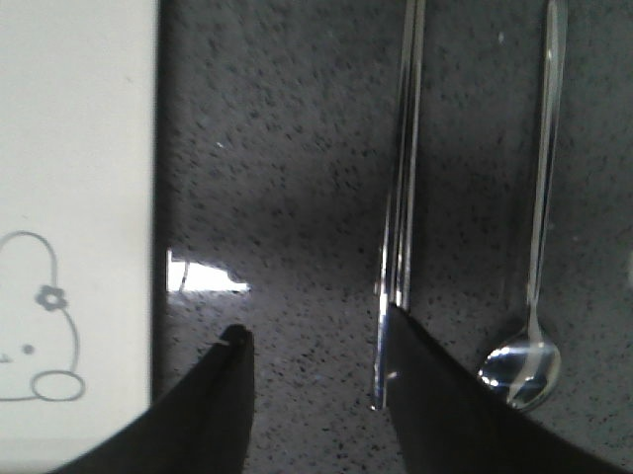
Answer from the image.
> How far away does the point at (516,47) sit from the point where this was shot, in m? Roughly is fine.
0.20 meters
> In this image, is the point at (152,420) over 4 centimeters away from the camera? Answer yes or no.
yes
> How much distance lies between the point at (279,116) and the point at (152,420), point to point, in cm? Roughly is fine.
14 centimeters
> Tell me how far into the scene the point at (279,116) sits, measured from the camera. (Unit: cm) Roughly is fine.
19 centimeters
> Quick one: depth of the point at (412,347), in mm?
97 millimeters
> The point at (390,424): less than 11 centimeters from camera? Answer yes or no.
no
